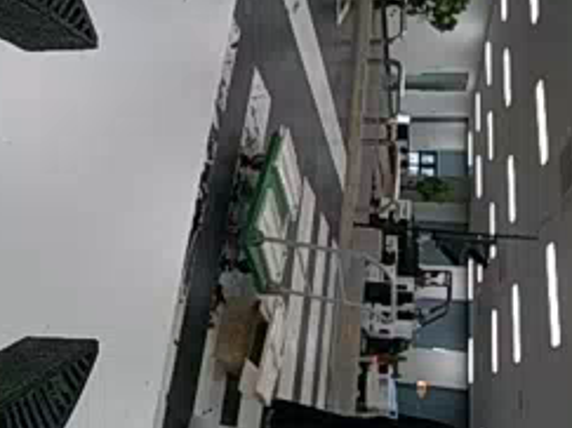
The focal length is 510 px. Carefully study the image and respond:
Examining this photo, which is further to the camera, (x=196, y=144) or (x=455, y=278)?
(x=455, y=278)

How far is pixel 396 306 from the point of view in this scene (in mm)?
9750

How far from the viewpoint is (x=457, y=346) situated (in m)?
12.44

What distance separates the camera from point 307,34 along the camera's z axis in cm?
462.7

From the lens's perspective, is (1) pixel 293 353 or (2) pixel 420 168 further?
(2) pixel 420 168

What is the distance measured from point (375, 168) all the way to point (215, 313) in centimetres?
645.8

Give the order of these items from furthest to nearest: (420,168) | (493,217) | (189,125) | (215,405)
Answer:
(420,168) > (493,217) > (215,405) > (189,125)

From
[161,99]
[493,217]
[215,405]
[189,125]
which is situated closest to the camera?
[161,99]

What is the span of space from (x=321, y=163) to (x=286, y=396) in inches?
93.64

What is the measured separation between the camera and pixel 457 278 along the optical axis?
12.51 meters

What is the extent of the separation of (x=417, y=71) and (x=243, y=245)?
1089.5 centimetres

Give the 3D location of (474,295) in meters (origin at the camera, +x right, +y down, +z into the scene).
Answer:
(4.519, 1.941, 12.372)

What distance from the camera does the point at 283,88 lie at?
3933mm

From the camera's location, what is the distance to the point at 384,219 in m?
8.05

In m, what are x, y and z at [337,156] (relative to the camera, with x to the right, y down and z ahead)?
(0.664, -0.745, 6.552)

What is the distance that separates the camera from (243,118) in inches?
121.12

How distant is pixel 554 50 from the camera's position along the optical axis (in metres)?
6.64

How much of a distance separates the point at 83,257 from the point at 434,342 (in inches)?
516.22

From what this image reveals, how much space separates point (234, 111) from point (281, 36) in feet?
3.80

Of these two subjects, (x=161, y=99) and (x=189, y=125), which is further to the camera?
(x=189, y=125)

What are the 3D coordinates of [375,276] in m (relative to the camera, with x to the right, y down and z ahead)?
(1.653, 1.146, 9.534)

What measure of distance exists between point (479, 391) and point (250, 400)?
9961 mm

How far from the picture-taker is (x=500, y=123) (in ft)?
34.91
